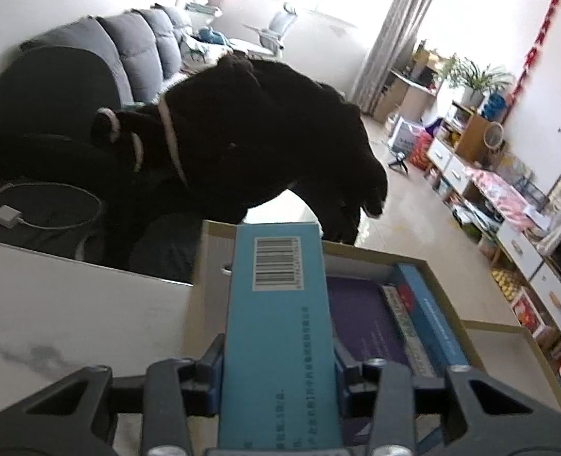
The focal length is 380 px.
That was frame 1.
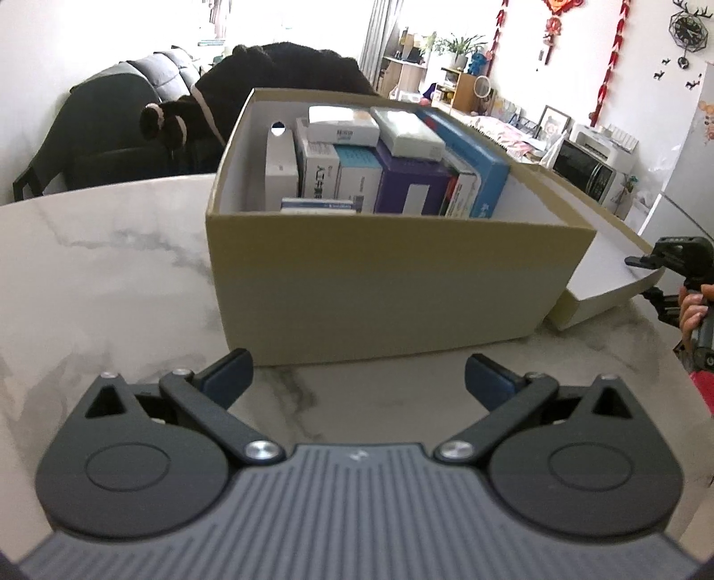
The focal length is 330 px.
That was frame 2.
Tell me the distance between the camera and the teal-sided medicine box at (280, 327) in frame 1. 12.9 cm
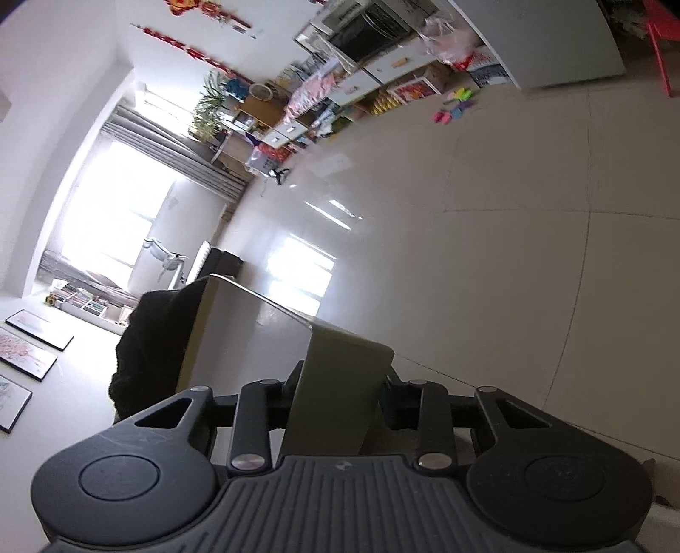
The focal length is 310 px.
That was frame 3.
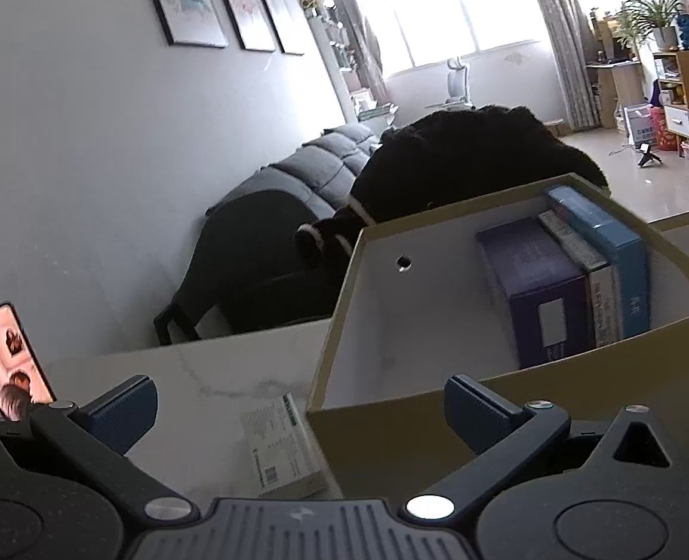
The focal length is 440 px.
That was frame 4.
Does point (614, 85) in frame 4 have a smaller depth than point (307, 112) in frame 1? no
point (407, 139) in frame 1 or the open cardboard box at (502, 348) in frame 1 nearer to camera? the open cardboard box at (502, 348) in frame 1
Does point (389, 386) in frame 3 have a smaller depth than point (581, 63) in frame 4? yes
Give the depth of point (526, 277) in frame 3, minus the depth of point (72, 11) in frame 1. -36.5 cm
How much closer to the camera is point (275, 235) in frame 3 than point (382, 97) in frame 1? 157.5 cm
